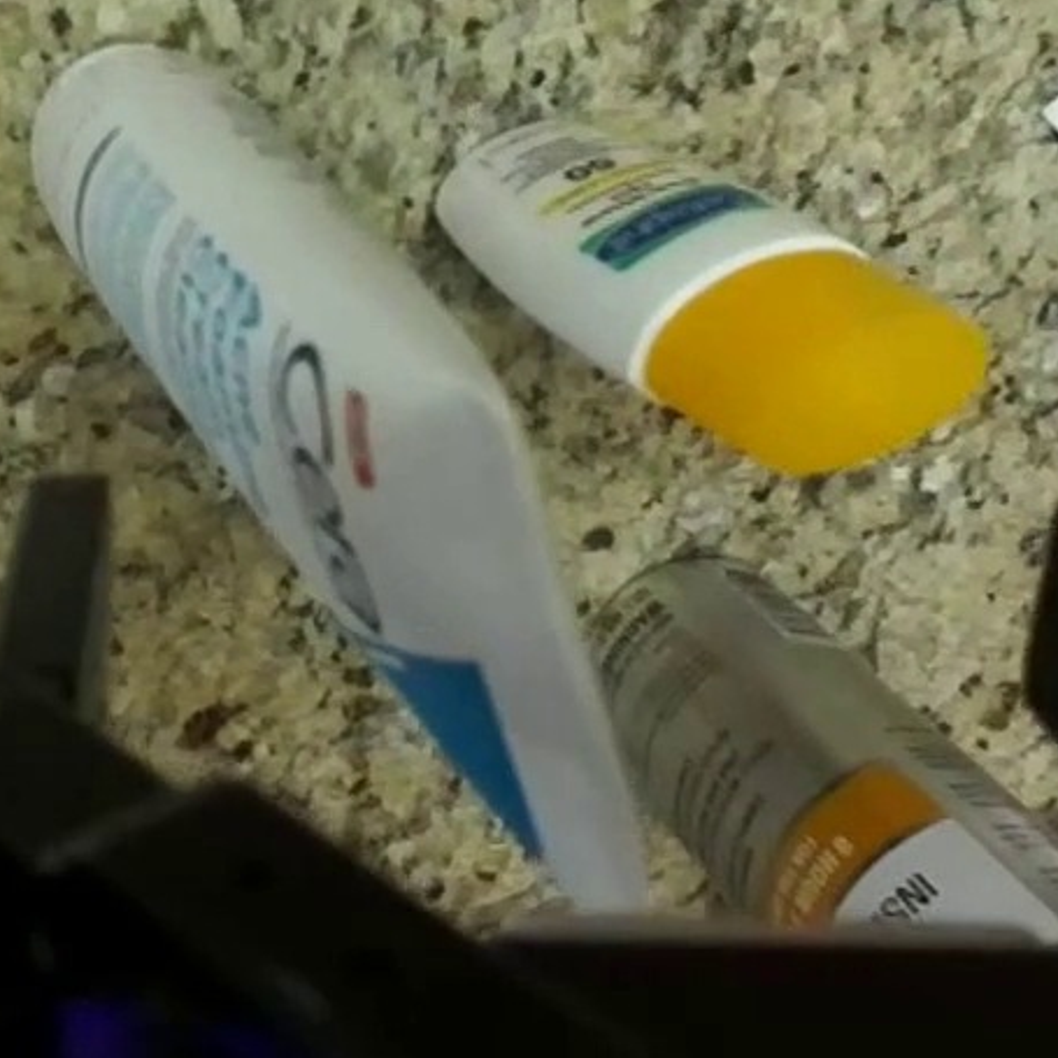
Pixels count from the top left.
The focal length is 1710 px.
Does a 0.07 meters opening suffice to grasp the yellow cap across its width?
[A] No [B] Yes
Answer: B
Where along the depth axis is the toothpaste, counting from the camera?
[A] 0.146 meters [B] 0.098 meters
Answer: A
